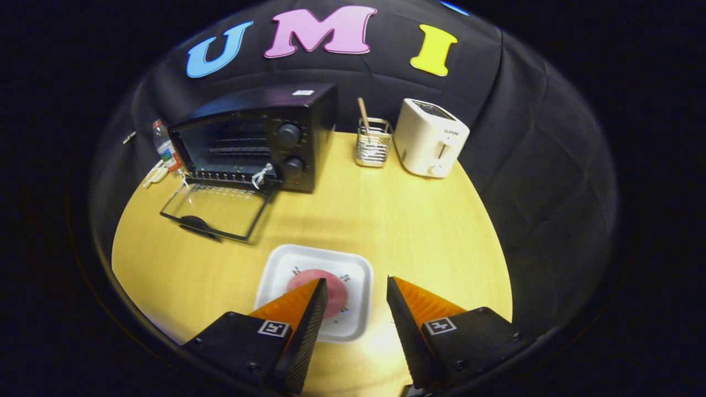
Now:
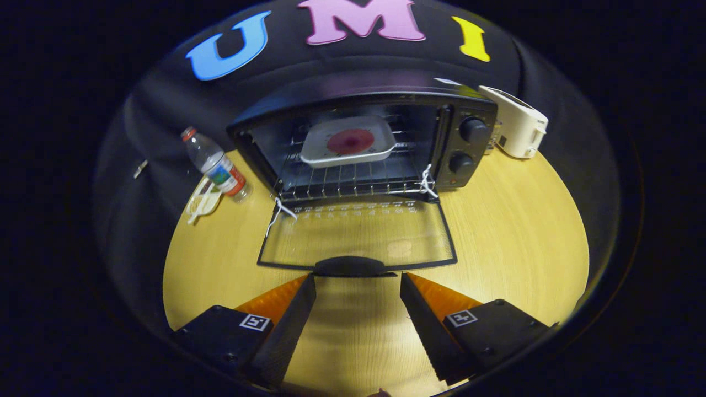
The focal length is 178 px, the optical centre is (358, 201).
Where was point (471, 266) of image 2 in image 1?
[261, 252]
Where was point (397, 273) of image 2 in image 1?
[215, 235]
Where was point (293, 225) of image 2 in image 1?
[188, 195]
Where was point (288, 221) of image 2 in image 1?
[191, 193]
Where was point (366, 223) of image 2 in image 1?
[216, 200]
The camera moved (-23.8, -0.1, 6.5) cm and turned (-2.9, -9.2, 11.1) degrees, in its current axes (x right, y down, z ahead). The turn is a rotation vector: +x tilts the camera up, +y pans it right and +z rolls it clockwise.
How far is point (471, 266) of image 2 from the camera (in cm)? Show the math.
Same point in image 1: (261, 252)
Lens distortion: too large to triangulate
Depth by eye ≈ 18.4 cm
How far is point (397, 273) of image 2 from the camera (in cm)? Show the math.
Same point in image 1: (215, 235)
Lens distortion: too large to triangulate
Depth by eye ≈ 19.7 cm
